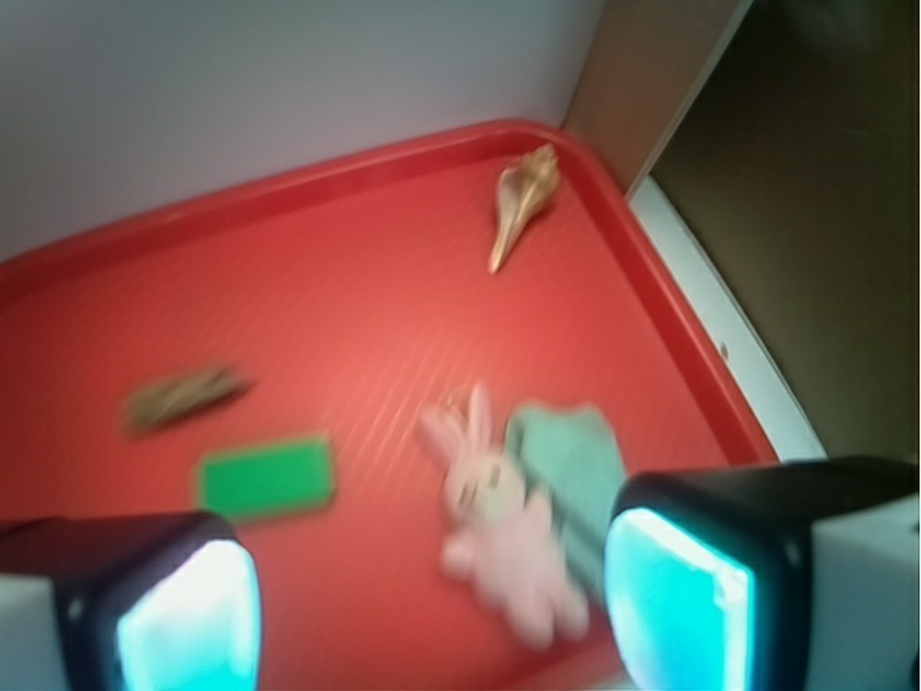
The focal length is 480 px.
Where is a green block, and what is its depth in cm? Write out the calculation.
Location: (268, 477)
Edge pixels: (195, 494), (334, 469)
Size in pixels = √((334 − 195)² + (494 − 469)²) = 141 px
Real size ≈ 6.9 cm
Distance = focal length × real size ÷ size in pixels = 480 × 6.9 ÷ 141 = 23.5 cm
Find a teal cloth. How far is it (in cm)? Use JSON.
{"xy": [577, 462], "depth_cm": 22.5}
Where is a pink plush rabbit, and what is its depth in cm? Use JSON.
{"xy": [498, 526], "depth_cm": 21.2}
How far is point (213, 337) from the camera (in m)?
0.262
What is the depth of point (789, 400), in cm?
27.4
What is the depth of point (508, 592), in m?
0.202
